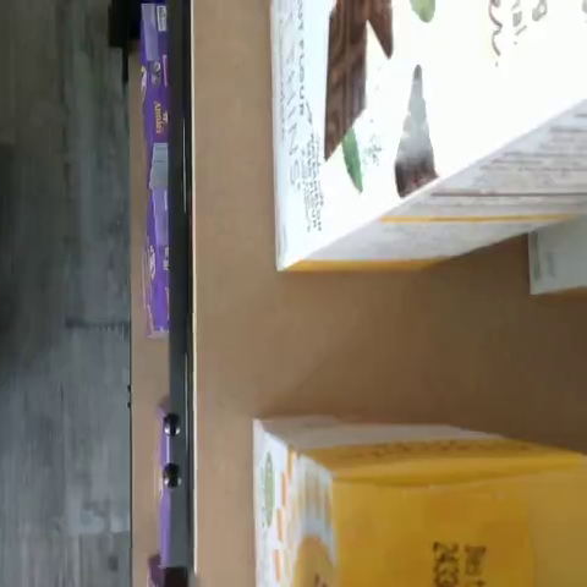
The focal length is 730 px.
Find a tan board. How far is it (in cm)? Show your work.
Pixel: (232, 344)
Edge pixels: (197, 293), (527, 290)
Apparent size = √((527 - 197)² + (293 - 290)²) = 330 px
Physical size ≈ 12.2 cm
Distance from the camera = focal length · physical size / apparent size = 730 · 12.2 / 330 = 27.0 cm
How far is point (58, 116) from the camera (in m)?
0.992
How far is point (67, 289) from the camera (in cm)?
97.1
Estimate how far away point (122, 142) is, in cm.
100.0
